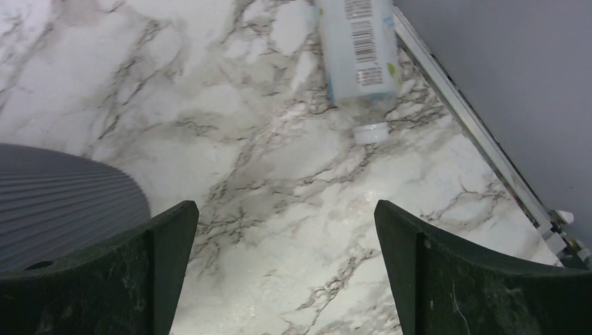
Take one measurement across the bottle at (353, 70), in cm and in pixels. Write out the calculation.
Real size ≈ 5.9 cm
Opposite edges: (326, 73), (397, 66)
Size in pixels = √((397 - 326)² + (73 - 66)²) = 71 px
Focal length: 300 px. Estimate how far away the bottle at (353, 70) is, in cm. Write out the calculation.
Depth = focal length × real size / size in pixels = 300 × 5.9 / 71 = 24.9 cm
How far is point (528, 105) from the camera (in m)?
0.28
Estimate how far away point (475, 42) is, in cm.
27.9
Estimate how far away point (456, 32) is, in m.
0.29
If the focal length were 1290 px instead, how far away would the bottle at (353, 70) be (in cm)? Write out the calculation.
Depth = focal length × real size / size in pixels = 1290 × 5.9 / 71 = 107.2 cm
